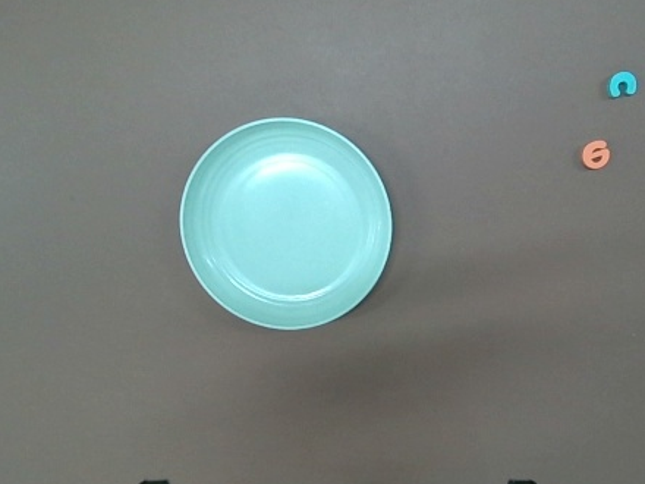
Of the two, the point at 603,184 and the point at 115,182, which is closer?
the point at 603,184

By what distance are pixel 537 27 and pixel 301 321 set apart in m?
0.350

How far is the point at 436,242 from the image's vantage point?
1.797 feet

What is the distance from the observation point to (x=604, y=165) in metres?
0.521

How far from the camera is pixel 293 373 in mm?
581

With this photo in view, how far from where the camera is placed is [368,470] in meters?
0.588

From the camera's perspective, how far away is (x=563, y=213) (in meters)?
0.532

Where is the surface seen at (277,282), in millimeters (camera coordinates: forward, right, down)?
(561, -43, 40)

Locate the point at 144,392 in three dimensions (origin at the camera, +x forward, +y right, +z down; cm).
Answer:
(60.0, -18.4, 15.7)

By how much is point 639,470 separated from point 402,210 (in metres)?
0.377

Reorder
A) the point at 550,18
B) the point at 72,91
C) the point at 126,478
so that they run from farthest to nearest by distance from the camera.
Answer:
the point at 126,478 > the point at 72,91 > the point at 550,18

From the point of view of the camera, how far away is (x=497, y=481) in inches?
22.71

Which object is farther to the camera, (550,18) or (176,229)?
(176,229)

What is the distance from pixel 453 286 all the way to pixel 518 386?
126mm

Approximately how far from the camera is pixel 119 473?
616mm

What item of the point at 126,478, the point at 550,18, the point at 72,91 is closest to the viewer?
the point at 550,18

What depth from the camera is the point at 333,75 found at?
0.536 metres

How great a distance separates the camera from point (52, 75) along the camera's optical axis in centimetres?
56.1

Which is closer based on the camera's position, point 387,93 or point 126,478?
point 387,93

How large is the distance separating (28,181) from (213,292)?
0.210 metres

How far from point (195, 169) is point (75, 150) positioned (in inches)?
4.94

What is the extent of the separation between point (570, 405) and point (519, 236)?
0.187 metres

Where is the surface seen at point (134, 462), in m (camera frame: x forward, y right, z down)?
(0.613, -0.201, 0.236)
